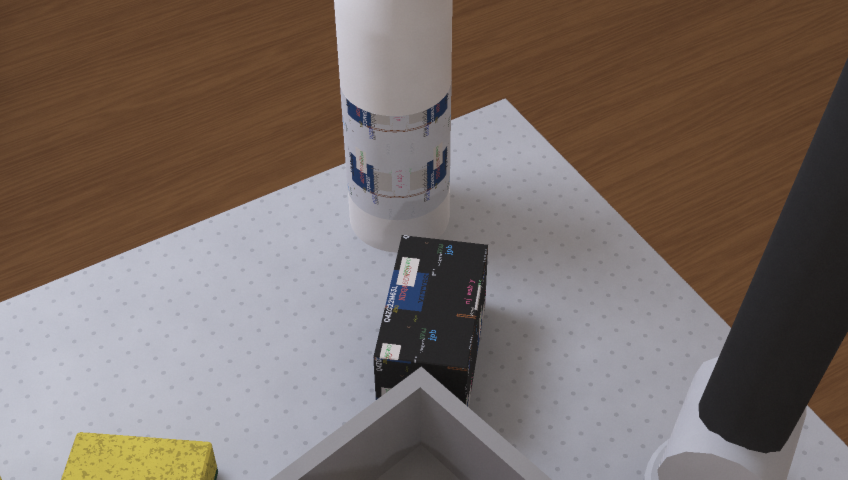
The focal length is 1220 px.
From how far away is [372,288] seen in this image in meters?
1.019

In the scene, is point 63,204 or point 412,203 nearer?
point 412,203

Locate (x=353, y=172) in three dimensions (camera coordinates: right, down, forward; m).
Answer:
(-0.058, -0.055, 1.003)

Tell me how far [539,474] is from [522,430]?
0.114 m

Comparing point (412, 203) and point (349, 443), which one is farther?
point (412, 203)

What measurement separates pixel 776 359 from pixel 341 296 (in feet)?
1.378

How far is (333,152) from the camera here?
2.074m

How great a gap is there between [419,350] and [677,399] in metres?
0.212

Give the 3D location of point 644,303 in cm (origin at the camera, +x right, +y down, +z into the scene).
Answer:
(18.2, 5.2, 100.6)

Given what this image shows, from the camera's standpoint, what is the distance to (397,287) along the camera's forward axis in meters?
0.922

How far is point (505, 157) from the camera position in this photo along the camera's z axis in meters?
1.127

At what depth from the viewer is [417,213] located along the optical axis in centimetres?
101.6

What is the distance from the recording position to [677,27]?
2.304 meters

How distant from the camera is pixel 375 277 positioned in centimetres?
102.7

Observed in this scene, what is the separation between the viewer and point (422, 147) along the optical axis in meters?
0.964

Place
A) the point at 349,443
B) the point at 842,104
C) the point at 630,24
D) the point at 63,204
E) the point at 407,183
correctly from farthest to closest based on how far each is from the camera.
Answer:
1. the point at 630,24
2. the point at 63,204
3. the point at 407,183
4. the point at 349,443
5. the point at 842,104

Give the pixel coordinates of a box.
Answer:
[433,314]

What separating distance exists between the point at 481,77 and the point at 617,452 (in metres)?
1.375
